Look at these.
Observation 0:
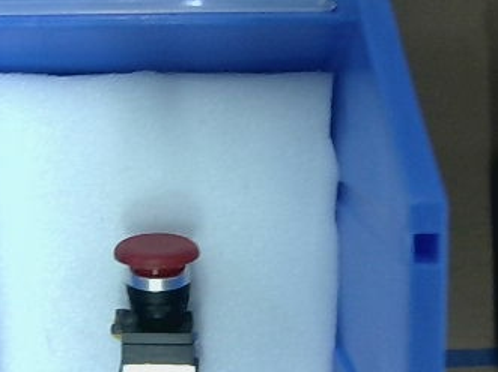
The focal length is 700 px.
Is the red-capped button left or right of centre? left
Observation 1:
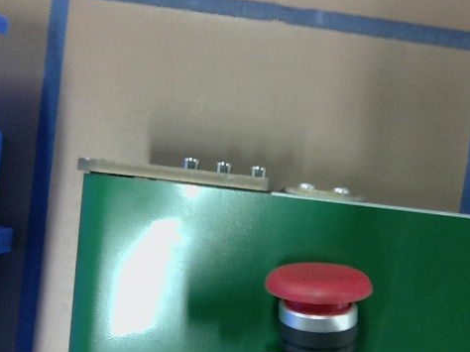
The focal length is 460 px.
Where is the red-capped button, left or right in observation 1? right
